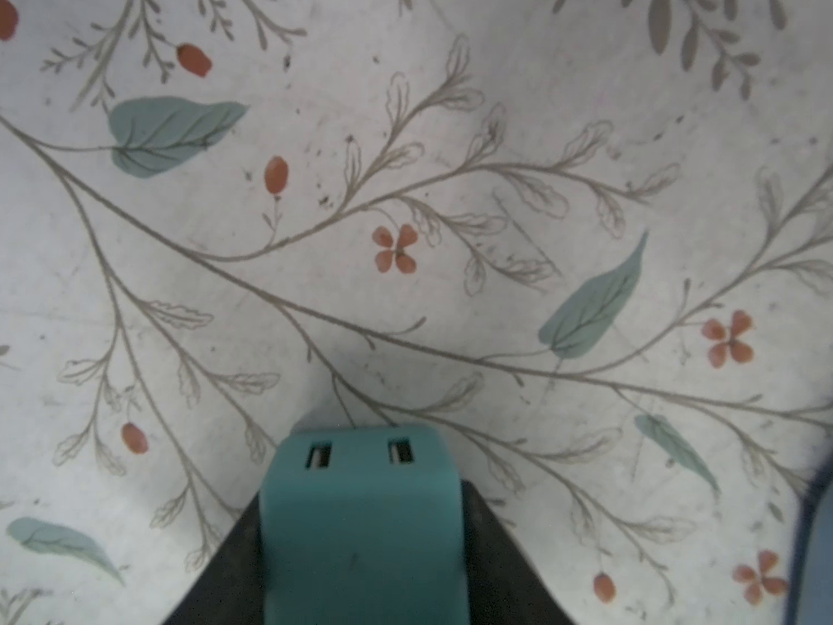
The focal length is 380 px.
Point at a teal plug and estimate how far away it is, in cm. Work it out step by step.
Position in the image: (360, 497)
Opposite edges: (260, 533), (463, 524)
Span in the image = √((463 − 260)² + (533 − 524)²) = 203 px
Real span ≈ 4.1 cm
Distance from the camera = focal length × real span / span in the image = 380 × 4.1 / 203 = 7.7 cm
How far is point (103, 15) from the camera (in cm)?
8.7
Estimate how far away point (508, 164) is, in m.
0.09
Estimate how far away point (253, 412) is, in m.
0.10
